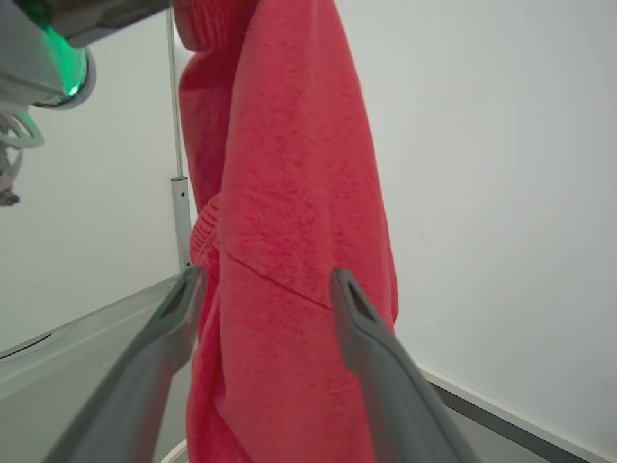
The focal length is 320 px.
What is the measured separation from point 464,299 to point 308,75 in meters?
0.623

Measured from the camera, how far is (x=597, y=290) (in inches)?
19.97

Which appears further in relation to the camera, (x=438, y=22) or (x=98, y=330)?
(x=98, y=330)

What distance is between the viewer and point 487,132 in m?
0.540

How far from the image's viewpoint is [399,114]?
2.006 ft

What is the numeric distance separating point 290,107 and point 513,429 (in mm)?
787

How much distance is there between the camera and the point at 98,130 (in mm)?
625

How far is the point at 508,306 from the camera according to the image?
23.13 inches

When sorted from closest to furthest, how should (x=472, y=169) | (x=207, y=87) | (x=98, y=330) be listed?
(x=207, y=87)
(x=472, y=169)
(x=98, y=330)

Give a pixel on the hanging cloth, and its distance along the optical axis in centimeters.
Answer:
(286, 160), 11.5 centimeters

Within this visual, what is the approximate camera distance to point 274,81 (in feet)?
0.379

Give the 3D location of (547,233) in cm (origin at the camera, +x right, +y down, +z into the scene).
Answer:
(37.1, 0.3, 52.8)

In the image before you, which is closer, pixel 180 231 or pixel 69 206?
pixel 69 206

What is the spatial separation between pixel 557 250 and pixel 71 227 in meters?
0.897

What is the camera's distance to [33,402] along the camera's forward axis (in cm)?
54.6

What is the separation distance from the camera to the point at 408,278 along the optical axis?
0.686 m

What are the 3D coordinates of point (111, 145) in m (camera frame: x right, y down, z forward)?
(-0.433, -0.192, 0.655)

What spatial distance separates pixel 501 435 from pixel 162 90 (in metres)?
1.040
